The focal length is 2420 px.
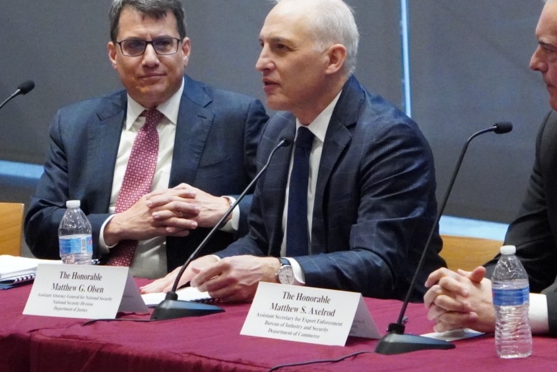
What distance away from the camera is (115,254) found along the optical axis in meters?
6.70

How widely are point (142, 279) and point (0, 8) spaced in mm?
10235

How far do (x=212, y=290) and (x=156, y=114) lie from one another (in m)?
1.88

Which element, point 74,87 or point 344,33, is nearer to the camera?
point 344,33

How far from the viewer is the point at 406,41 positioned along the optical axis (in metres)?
11.8

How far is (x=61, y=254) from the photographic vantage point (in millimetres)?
6082

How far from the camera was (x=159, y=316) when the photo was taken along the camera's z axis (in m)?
4.86

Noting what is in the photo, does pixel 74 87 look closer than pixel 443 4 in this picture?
No

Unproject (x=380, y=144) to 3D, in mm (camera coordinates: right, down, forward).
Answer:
(242, -98, 5751)

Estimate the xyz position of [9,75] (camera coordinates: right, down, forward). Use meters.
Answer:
(-1.78, -0.73, 16.08)

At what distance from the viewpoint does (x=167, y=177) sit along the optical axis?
6.87 m

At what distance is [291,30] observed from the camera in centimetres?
588

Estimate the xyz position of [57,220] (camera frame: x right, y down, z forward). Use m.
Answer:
(-0.62, 0.10, 6.77)

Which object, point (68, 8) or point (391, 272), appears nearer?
point (391, 272)

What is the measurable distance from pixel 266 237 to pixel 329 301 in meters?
1.83

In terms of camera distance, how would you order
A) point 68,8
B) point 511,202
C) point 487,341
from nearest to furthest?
point 487,341
point 511,202
point 68,8

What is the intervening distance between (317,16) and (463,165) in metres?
5.99

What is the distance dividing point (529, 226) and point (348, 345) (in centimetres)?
117

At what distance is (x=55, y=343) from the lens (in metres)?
4.53

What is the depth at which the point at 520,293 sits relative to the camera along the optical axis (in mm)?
4150

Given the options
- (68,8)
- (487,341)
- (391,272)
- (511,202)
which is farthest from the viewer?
(68,8)

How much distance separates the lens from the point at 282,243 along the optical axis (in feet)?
19.9

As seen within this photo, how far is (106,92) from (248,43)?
1.86 metres
